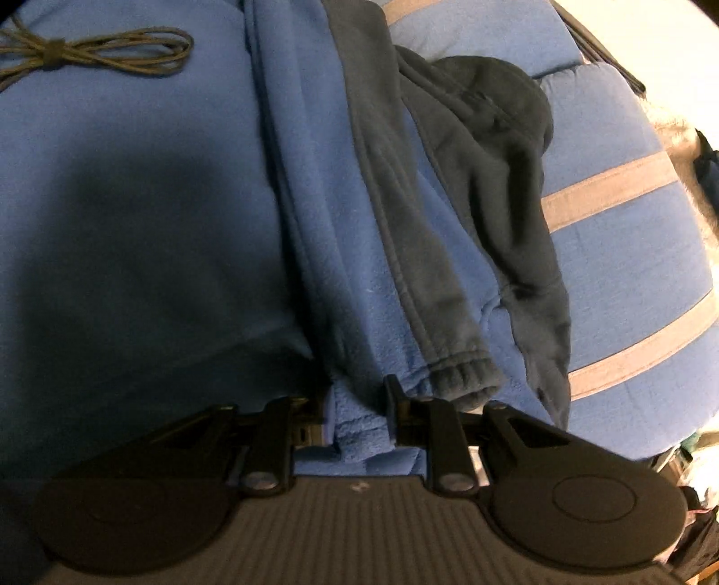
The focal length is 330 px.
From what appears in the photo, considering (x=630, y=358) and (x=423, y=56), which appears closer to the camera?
(x=630, y=358)

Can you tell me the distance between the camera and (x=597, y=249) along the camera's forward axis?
1.150ft

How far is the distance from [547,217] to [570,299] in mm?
111

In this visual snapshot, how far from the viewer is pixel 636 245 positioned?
1.063 ft

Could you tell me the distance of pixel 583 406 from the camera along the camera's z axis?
1.244 feet

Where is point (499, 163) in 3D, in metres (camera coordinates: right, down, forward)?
(0.167, -0.172, 0.344)

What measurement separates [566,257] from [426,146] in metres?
0.228

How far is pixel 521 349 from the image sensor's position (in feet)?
1.131

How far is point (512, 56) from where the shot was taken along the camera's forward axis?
0.360 metres

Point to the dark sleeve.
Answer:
(508, 216)

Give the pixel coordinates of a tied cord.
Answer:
(90, 50)

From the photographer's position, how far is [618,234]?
335 mm

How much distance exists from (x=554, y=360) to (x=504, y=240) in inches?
6.44

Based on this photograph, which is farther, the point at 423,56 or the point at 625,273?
the point at 423,56

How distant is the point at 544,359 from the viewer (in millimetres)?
358

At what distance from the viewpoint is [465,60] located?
348 mm

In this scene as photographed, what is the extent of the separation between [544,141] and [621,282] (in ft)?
0.677

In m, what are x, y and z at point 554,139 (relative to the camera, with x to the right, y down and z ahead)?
(0.265, -0.230, 0.356)

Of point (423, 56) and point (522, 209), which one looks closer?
point (522, 209)
